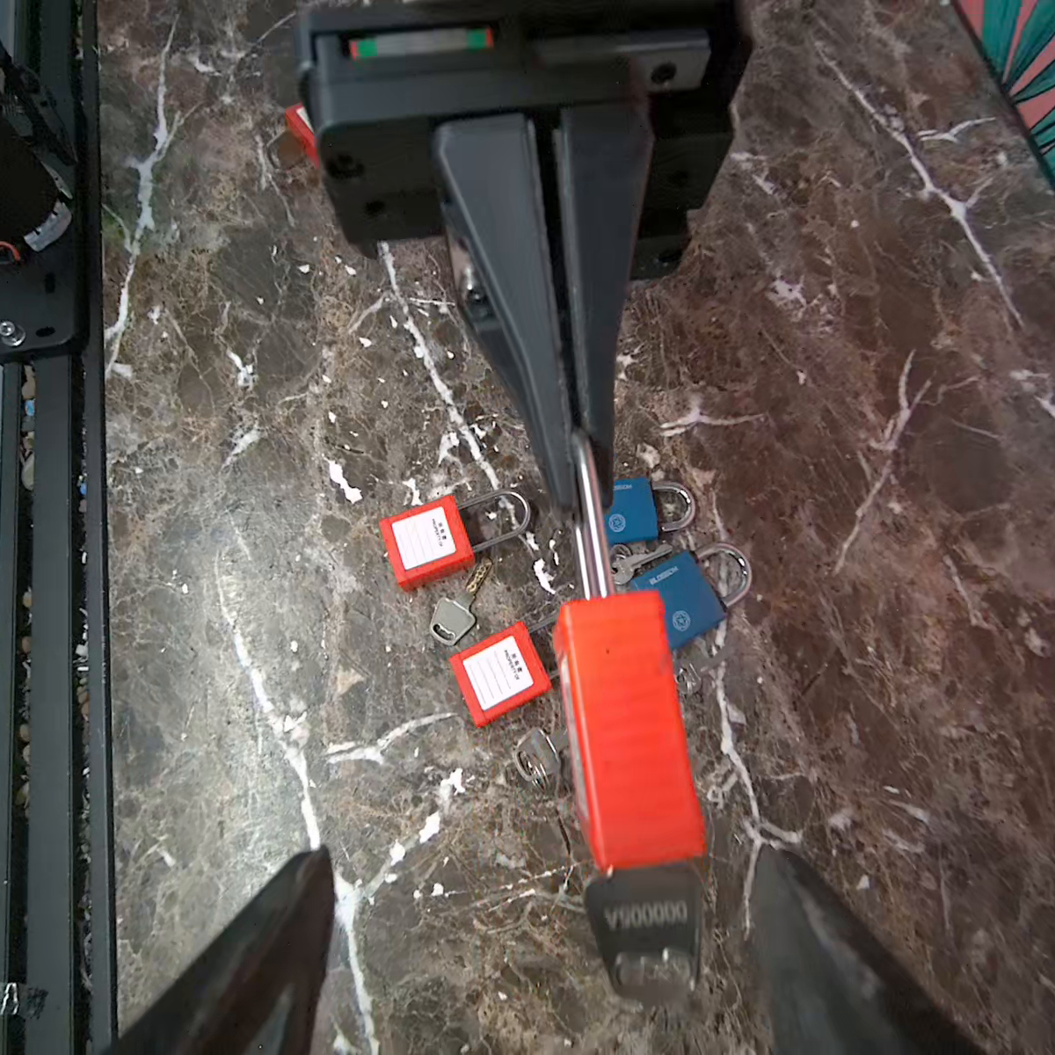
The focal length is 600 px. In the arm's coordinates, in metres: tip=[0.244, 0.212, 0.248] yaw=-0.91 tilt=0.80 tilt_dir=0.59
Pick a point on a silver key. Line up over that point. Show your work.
Silver key: at (648, 555)
Going straight down, the gripper lands at: (500, 795)
Offset right in the picture ≈ 0.086 m
Offset up in the picture ≈ 0.126 m
Picture right, in the arm's axes = (cos(yaw), sin(yaw)) = (cos(-0.91), sin(-0.91)) = (0.614, -0.790)
Picture up, in the arm's axes = (-sin(yaw), cos(yaw)) = (0.790, 0.614)
Move = offset right × picture right + offset up × picture up = 0.086 × (0.614, -0.790) + 0.126 × (0.790, 0.614) = (0.152, 0.009) m
Goal = tip + move = (0.244, 0.212) + (0.152, 0.009) = (0.396, 0.221) m
Length of the move = √(0.152² + 0.009²) = 0.152 m
Lined up already (within 0.02 m)? 0.152 ≥ 0.02, so no
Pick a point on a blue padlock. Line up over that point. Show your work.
Blue padlock: at (695, 609)
Going straight down, the gripper lands at: (500, 795)
Offset right in the picture ≈ 0.110 m
Offset up in the picture ≈ 0.093 m
Picture right, in the arm's axes = (cos(yaw), sin(yaw)) = (cos(-0.91), sin(-0.91)) = (0.614, -0.790)
Picture up, in the arm's axes = (-sin(yaw), cos(yaw)) = (0.790, 0.614)
Move = offset right × picture right + offset up × picture up = 0.110 × (0.614, -0.790) + 0.093 × (0.790, 0.614) = (0.141, -0.030) m
Goal = tip + move = (0.244, 0.212) + (0.141, -0.030) = (0.385, 0.182) m
Length of the move = √(0.141² + (-0.030)²) = 0.144 m
Lined up already (within 0.02 m)? 0.144 ≥ 0.02, so no
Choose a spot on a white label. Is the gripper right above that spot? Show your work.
White label: at (425, 543)
Going straight down, the gripper lands at: (500, 795)
Offset right in the picture ≈ -0.046 m
Offset up in the picture ≈ 0.125 m
Picture right, in the arm's axes = (cos(yaw), sin(yaw)) = (cos(-0.91), sin(-0.91)) = (0.614, -0.790)
Picture up, in the arm's axes = (-sin(yaw), cos(yaw)) = (0.790, 0.614)
Move = offset right × picture right + offset up × picture up = -0.046 × (0.614, -0.790) + 0.125 × (0.790, 0.614) = (0.071, 0.113) m
Goal = tip + move = (0.244, 0.212) + (0.071, 0.113) = (0.315, 0.325) m
Length of the move = √(0.071² + 0.113²) = 0.133 m
Lined up (within 0.02 m)? 0.133 ≥ 0.02, so no
